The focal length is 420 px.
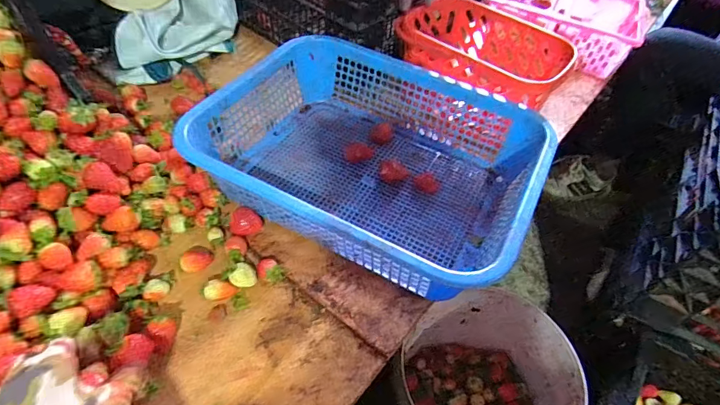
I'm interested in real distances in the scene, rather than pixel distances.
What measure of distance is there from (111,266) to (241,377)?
0.180 meters

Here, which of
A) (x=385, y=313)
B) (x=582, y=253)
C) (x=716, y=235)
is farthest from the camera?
(x=582, y=253)

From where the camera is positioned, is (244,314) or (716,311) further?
(716,311)

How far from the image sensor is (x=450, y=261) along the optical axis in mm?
489

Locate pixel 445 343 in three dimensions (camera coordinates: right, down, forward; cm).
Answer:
(15.9, 26.0, 78.2)

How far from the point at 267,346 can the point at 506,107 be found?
409mm

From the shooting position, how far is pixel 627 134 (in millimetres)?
958

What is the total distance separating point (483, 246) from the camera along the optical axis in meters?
0.496

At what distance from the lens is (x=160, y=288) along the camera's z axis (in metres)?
0.450

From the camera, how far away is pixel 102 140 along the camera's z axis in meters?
0.495

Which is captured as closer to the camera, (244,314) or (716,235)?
(244,314)

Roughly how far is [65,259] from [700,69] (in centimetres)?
99.2

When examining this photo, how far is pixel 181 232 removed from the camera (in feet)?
1.652

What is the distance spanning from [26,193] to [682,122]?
1.062 meters

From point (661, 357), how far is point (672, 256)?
20.2 cm

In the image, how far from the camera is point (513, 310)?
67.7 cm

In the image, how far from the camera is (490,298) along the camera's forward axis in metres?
0.685

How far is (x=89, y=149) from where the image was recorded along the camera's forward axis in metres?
0.496

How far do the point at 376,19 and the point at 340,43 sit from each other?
61 millimetres

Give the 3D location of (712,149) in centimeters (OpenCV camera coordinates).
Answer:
(52.5, -7.9, 61.5)

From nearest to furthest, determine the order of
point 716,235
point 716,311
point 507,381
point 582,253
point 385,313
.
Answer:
point 385,313 < point 716,235 < point 716,311 < point 507,381 < point 582,253

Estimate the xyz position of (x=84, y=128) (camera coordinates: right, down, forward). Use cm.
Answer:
(-31.2, -8.5, 49.3)

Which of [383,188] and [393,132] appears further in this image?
[393,132]
